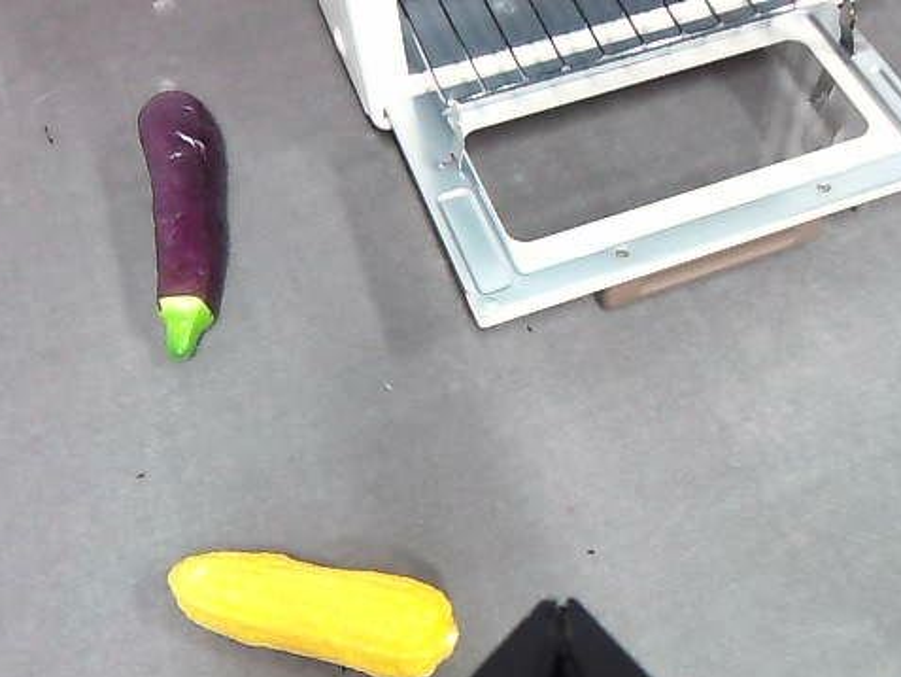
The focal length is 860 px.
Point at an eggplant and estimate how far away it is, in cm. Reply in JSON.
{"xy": [186, 207], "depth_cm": 47.8}
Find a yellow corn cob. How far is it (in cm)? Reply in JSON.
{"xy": [316, 613], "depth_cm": 37.8}
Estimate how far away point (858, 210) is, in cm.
52.5
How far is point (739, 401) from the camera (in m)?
0.472
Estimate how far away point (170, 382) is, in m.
0.470
